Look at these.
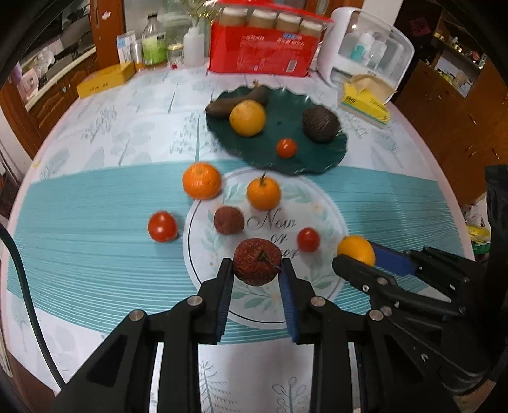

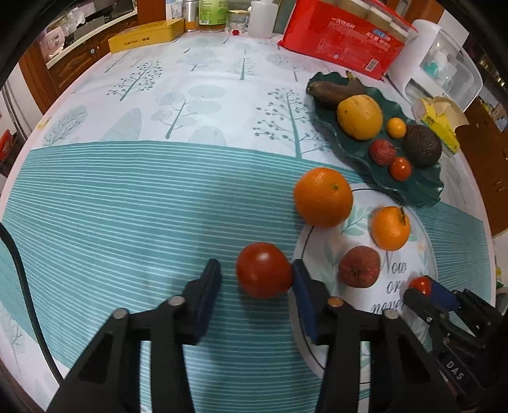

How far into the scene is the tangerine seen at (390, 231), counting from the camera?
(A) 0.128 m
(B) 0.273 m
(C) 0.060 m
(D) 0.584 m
A
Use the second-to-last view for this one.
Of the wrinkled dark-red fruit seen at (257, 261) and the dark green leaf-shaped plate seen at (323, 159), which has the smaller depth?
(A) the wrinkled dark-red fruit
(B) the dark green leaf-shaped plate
A
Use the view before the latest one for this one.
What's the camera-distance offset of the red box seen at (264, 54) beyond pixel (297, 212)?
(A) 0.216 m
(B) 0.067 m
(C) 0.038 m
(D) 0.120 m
D
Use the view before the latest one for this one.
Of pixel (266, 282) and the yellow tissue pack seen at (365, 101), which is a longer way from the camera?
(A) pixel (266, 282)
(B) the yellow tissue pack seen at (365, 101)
B
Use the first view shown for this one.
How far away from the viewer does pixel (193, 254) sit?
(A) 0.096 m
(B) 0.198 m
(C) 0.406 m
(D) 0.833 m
B
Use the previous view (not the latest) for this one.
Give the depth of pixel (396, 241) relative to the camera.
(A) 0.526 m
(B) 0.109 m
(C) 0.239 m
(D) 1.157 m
C
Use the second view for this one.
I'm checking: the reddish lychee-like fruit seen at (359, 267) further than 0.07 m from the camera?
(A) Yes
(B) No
A
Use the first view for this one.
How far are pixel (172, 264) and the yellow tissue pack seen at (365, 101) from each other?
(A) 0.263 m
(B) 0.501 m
B
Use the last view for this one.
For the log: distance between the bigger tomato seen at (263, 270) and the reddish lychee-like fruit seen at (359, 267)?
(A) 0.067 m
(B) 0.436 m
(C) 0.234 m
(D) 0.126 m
A
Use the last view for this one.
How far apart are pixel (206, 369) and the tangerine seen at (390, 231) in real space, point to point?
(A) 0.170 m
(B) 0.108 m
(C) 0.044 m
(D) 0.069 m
A
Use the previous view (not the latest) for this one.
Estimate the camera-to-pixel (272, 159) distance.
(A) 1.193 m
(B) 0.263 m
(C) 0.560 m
B
